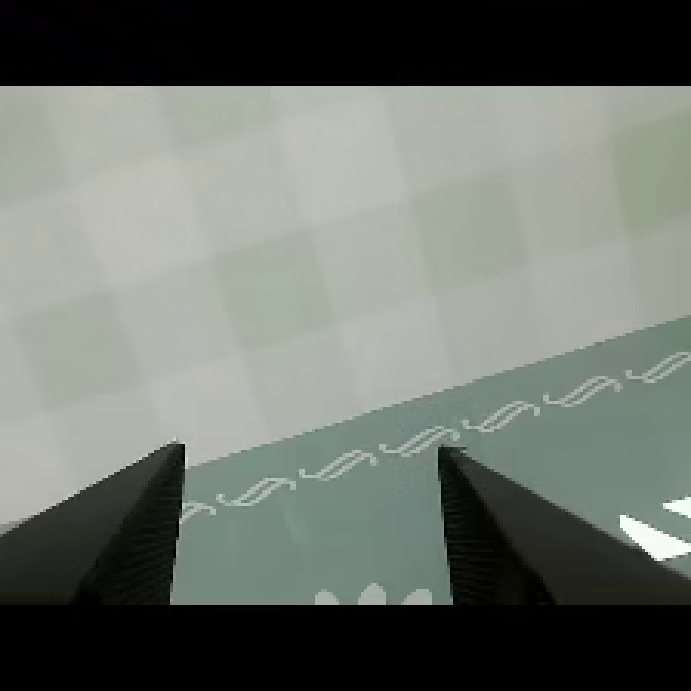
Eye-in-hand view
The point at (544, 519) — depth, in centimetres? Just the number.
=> 9.1
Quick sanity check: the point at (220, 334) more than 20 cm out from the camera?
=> Yes.
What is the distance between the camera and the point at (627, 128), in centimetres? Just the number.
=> 28.0
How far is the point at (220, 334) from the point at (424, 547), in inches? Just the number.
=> 5.0
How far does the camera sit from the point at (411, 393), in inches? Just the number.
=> 11.8
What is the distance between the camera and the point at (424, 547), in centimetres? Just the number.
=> 31.7
